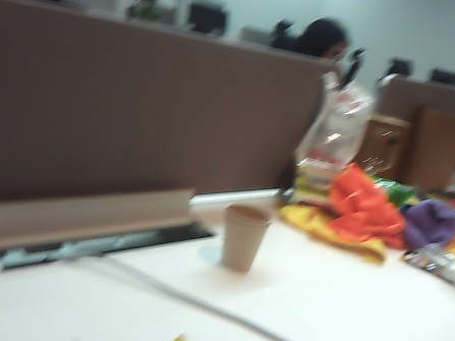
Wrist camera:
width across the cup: 6.1 cm
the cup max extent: 11.0 cm
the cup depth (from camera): 71.6 cm
